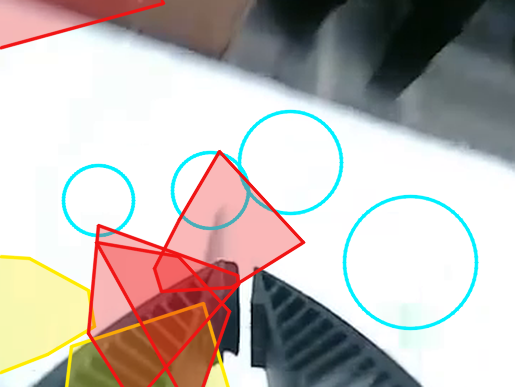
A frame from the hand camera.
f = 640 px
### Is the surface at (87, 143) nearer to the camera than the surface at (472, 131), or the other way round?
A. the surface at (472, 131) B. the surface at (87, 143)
B. the surface at (87, 143)

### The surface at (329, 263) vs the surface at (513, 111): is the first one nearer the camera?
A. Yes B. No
A. Yes

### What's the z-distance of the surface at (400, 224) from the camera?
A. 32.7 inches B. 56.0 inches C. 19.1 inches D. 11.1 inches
C. 19.1 inches

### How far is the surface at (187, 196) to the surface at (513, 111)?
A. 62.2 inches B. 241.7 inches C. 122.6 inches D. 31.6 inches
A. 62.2 inches

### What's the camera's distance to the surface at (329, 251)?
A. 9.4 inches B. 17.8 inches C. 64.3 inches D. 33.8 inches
B. 17.8 inches

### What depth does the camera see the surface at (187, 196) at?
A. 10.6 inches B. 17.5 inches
B. 17.5 inches

